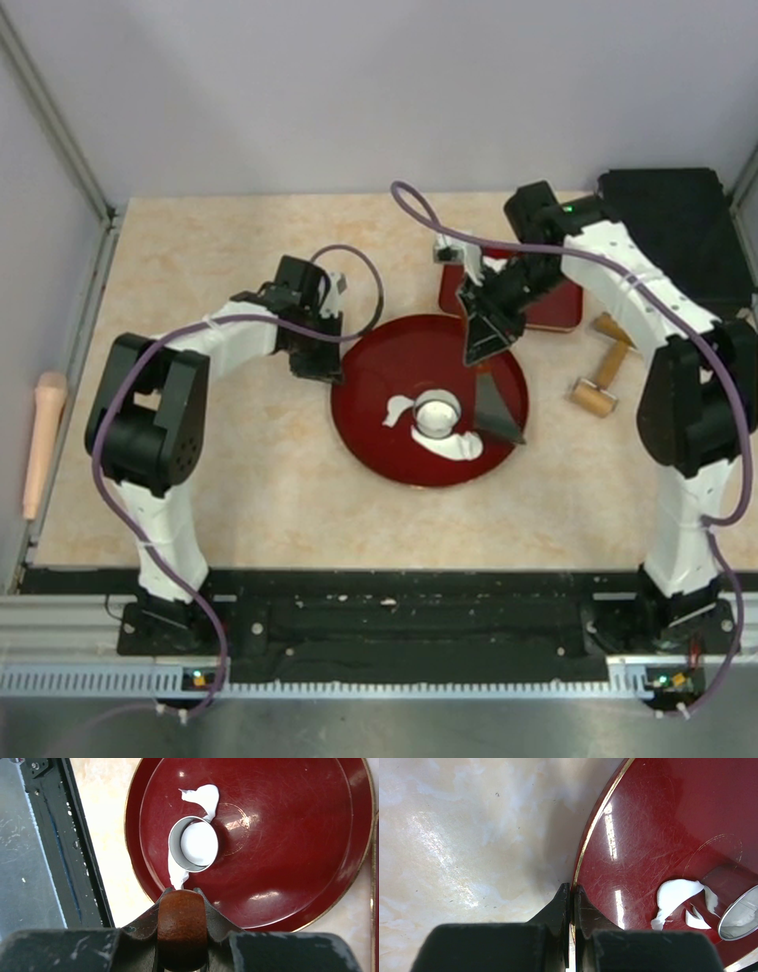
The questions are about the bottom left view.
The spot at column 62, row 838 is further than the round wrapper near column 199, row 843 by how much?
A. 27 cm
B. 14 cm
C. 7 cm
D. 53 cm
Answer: B
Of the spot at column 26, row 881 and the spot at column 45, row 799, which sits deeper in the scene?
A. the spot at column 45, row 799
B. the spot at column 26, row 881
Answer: B
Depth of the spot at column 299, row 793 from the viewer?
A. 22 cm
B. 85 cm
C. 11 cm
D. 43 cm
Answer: A
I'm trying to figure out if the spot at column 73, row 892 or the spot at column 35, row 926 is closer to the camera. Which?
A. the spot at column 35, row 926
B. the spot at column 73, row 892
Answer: B
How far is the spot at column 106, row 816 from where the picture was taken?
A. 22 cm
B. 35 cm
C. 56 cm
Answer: B
